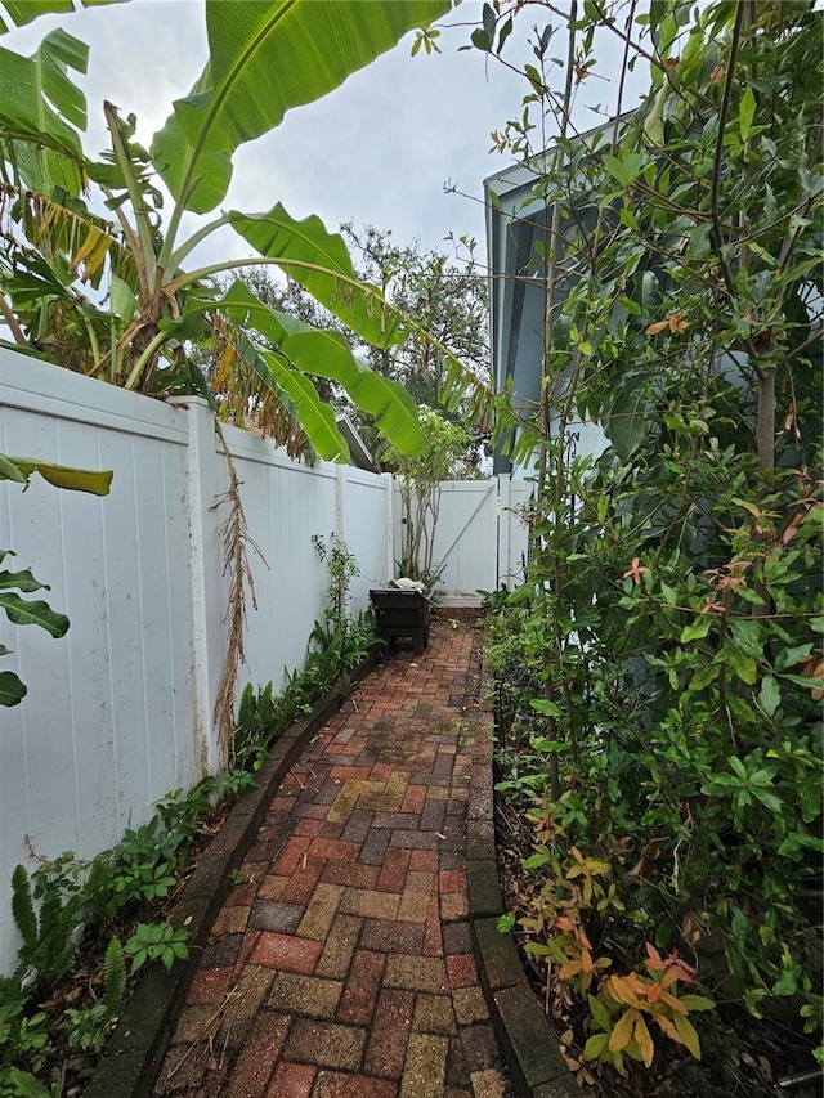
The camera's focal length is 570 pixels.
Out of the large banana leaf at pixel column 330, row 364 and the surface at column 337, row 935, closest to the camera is the surface at column 337, row 935.
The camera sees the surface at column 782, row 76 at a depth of 1.13 m.
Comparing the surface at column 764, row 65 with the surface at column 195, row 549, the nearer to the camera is the surface at column 764, row 65.
